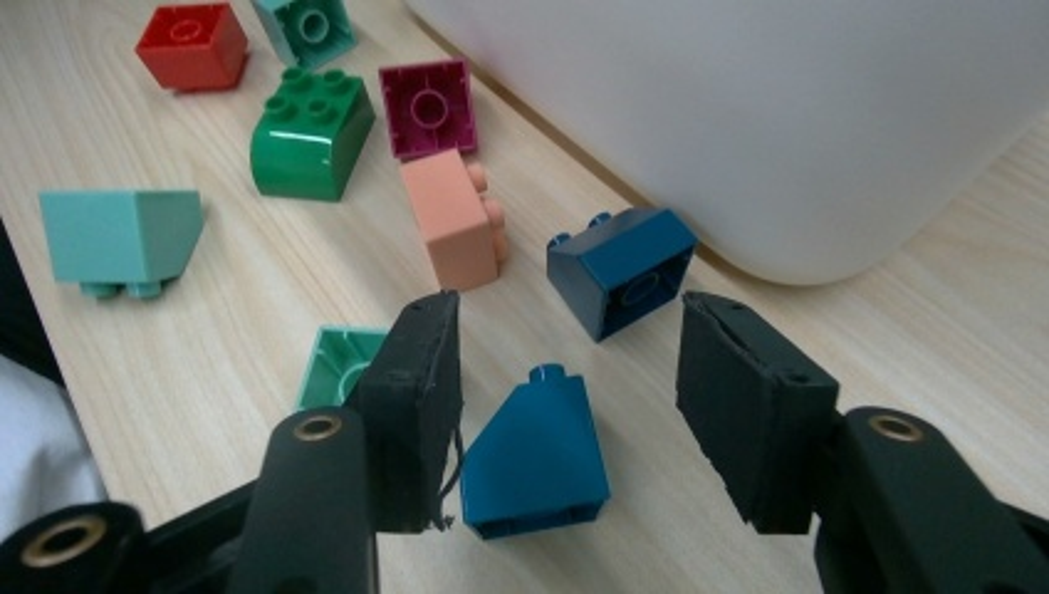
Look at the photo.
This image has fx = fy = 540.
Tell me if the small blue block at 533,488 would slide into a 0.06 m opening without touching the sides. Write 1 for yes and 0 for no.

1

Distance of the small blue block at 533,488 from the lens? Tell me briefly.

The small blue block at 533,488 lies at roughly 0.114 m from the camera.

